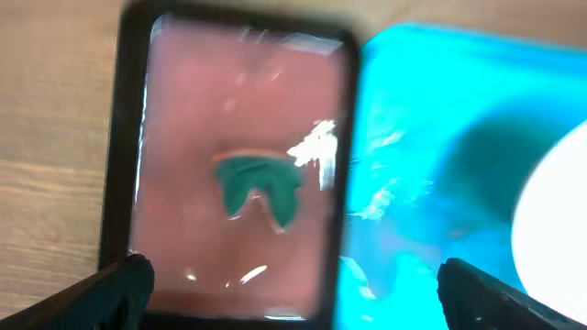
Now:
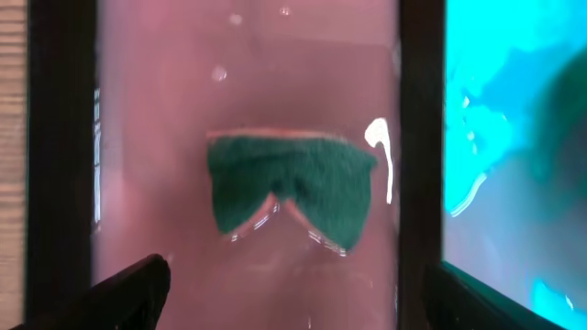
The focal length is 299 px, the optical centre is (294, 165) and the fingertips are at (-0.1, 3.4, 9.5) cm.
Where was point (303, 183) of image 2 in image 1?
[269, 183]
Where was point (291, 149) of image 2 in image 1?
[265, 163]
